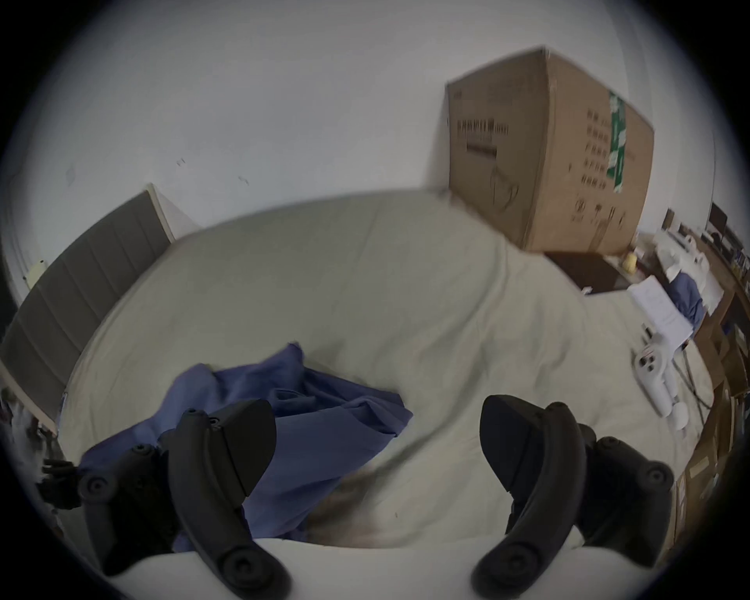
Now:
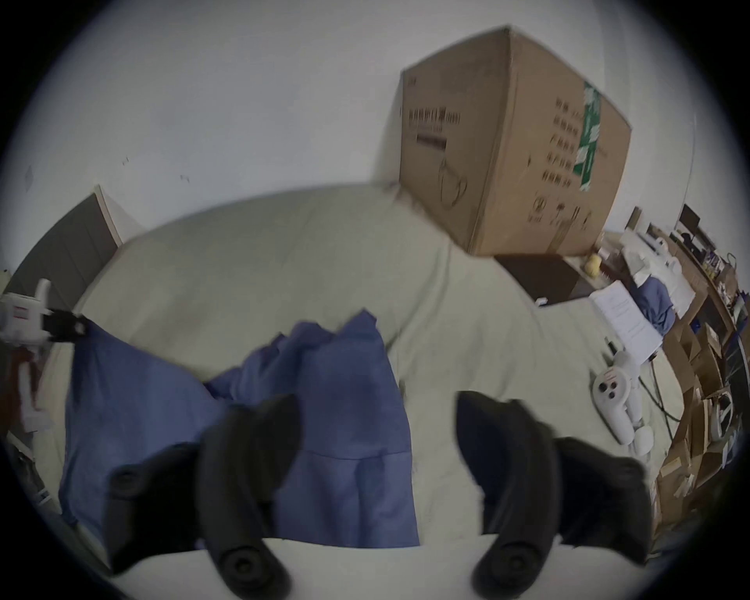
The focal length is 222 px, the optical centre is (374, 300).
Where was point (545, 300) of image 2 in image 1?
[590, 289]
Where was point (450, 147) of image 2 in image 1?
[501, 155]
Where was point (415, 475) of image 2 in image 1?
hidden
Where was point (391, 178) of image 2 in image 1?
[443, 184]
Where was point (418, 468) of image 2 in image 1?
hidden
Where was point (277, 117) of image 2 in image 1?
[333, 127]
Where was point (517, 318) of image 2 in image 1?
[568, 304]
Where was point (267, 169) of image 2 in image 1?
[325, 175]
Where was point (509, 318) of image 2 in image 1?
[562, 304]
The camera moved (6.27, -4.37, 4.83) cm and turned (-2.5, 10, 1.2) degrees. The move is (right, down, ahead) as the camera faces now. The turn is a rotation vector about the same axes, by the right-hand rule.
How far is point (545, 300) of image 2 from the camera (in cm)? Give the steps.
Same point in image 1: (590, 289)
Lens distortion: too large to triangulate
Estimated depth: about 34.8 cm
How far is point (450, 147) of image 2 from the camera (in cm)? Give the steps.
Same point in image 1: (501, 155)
Lens distortion: too large to triangulate
Estimated depth: about 43.1 cm
